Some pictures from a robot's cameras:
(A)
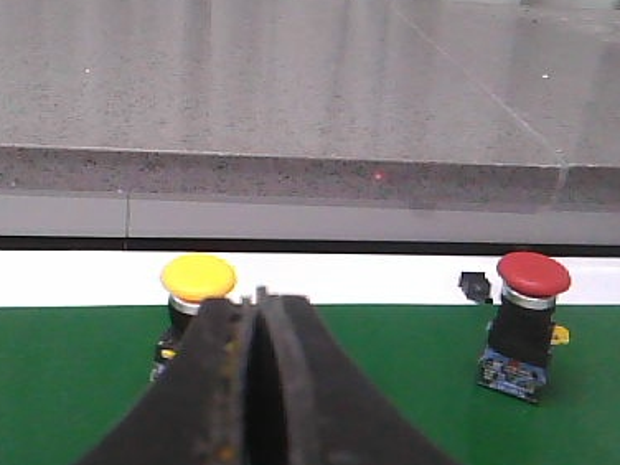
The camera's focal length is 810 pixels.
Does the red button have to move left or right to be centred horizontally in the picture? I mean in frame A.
left
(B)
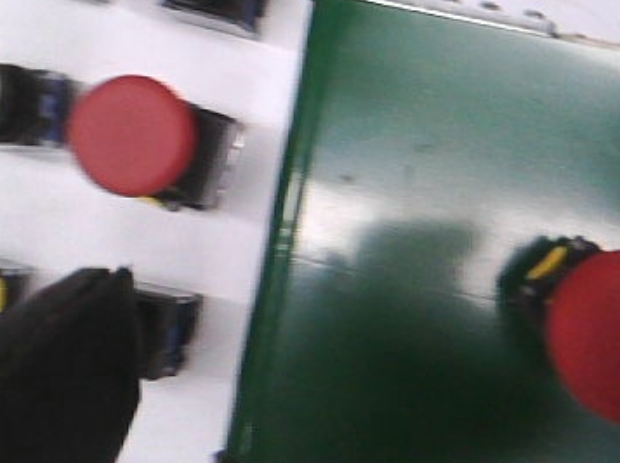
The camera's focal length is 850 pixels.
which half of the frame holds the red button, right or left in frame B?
left
